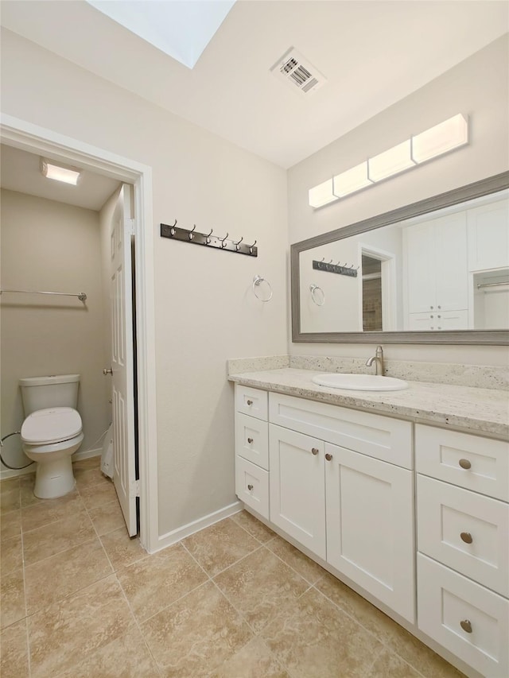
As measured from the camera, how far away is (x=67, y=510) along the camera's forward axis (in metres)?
1.95

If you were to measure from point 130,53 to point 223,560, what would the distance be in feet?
7.95

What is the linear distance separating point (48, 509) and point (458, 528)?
2335 millimetres

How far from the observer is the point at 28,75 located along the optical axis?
1.22 meters

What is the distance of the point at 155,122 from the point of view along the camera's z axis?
157cm

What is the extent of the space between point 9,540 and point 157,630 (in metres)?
1.12

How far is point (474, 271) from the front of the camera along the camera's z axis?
1318 millimetres

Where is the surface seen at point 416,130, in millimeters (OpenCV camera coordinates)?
(826, -1063, 1494)

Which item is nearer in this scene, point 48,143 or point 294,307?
point 48,143

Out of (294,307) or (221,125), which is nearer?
(221,125)

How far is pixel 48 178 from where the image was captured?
7.22ft

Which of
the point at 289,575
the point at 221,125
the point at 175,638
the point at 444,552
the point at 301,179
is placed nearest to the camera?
the point at 444,552

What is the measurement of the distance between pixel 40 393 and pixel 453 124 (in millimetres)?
3232

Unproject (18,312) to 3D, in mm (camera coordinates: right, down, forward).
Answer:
(-1993, -222, 2475)

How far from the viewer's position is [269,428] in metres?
1.60

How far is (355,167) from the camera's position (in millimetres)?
1720

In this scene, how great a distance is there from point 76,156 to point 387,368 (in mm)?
1864

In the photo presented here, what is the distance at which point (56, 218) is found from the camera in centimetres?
264

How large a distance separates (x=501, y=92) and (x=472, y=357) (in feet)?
3.72

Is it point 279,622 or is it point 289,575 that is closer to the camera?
point 279,622

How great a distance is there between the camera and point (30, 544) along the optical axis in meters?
1.61

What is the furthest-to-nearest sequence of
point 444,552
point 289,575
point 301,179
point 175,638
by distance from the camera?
point 301,179
point 289,575
point 175,638
point 444,552

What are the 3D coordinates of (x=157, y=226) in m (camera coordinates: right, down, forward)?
(-0.52, -0.61, 1.57)
